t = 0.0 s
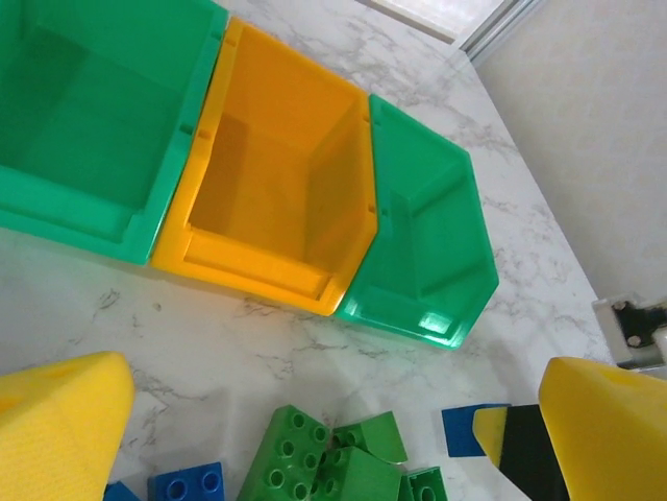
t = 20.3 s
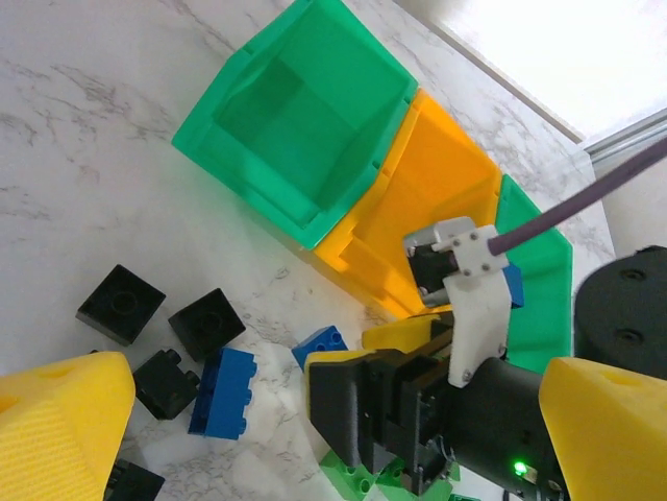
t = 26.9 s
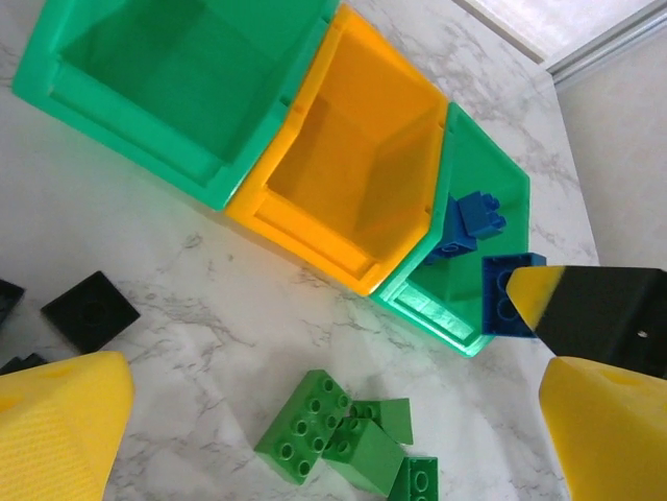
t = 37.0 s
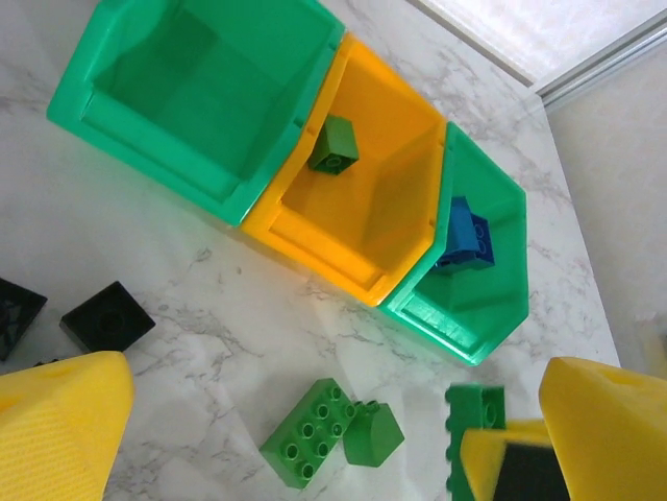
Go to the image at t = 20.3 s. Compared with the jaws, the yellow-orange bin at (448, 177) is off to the right.
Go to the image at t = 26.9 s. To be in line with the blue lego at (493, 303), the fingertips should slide 9.5 centimetres right.
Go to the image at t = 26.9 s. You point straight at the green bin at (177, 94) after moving 11.4 centimetres left and 2.7 centimetres up.
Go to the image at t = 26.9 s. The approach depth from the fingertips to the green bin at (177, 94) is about 23.1 centimetres.
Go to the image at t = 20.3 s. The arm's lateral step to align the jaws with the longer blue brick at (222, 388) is 6.4 centimetres left.
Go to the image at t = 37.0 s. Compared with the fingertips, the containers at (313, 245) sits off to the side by 1.7 centimetres left.
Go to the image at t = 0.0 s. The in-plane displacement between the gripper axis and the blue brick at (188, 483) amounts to 7.0 centimetres left and 11.9 centimetres down.
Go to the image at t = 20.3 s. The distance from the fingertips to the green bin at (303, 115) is 32.0 centimetres.
